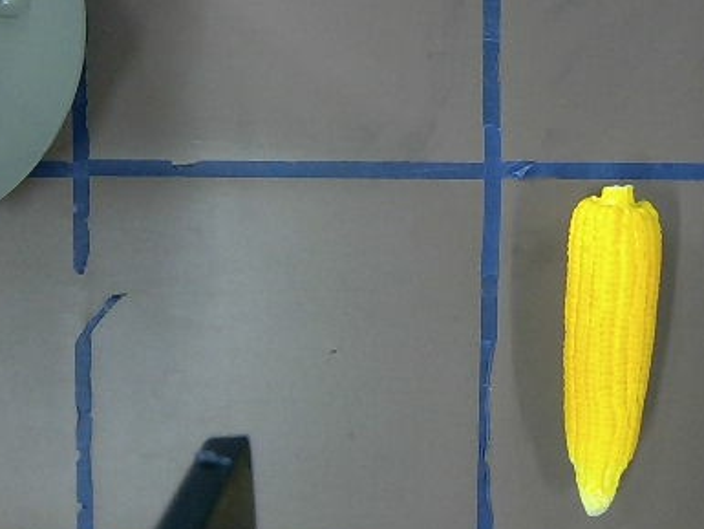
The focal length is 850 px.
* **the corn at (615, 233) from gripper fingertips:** 31 cm
